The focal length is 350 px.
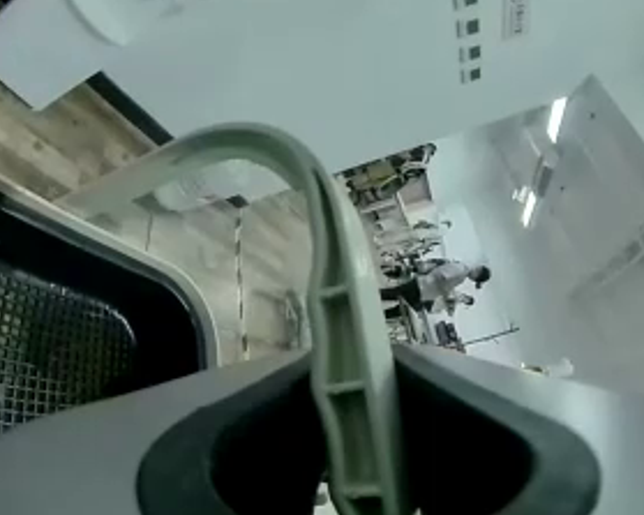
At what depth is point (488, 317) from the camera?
14.643 ft

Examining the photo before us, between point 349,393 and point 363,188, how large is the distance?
398.5cm

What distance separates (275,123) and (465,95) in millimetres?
842

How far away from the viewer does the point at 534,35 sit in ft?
3.385

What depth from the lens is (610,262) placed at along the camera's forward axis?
3.411 meters

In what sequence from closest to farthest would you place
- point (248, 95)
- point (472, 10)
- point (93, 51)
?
point (93, 51), point (472, 10), point (248, 95)

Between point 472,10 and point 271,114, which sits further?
point 271,114

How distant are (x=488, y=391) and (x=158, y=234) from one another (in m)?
1.430

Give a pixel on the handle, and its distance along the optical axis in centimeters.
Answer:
(345,366), 9.7 centimeters

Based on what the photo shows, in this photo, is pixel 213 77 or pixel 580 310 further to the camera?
pixel 580 310

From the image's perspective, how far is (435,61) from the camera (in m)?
1.142

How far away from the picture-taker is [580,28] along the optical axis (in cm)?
99.1

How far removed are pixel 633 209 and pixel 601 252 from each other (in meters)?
0.988

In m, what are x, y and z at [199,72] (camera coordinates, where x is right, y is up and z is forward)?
(-0.449, 0.635, 1.093)

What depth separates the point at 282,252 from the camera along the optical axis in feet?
7.766

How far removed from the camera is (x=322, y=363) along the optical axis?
3.84 inches

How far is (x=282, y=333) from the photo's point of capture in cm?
206.1

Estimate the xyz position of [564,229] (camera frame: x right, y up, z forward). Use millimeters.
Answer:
(3321, 269, 4135)
